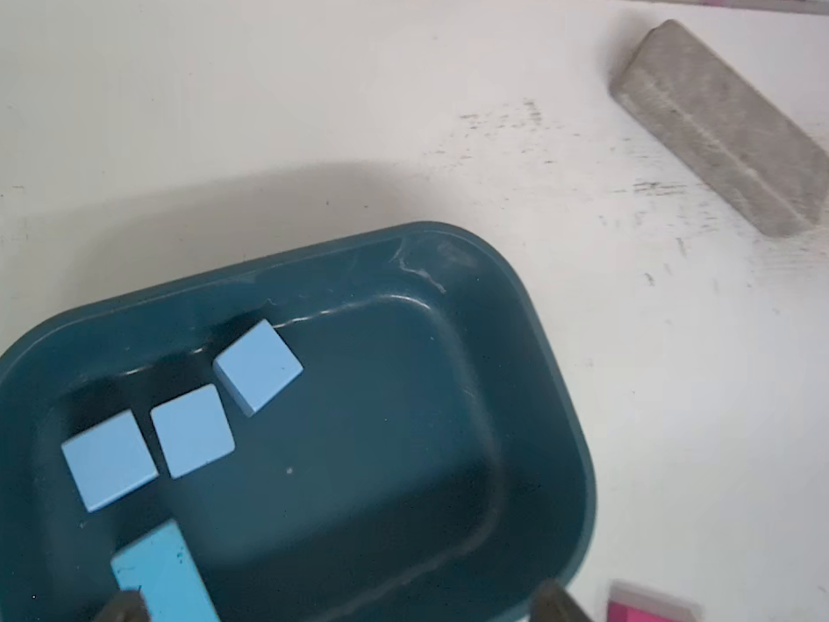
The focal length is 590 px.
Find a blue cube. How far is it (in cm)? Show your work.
Position in the image: (111, 463)
Opposite edges: (92, 427), (125, 494)
Apparent size = sqrt((125 - 92)^2 + (494 - 427)^2) = 75 px
Physical size: about 3.0 cm
Distance from the camera = focal length * physical size / apparent size = 590 * 3.0 / 75 = 23.6 cm
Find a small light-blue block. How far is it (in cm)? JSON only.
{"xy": [153, 566], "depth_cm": 24.2}
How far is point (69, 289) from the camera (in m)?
0.293
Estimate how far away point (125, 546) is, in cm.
26.5
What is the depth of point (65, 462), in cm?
26.7
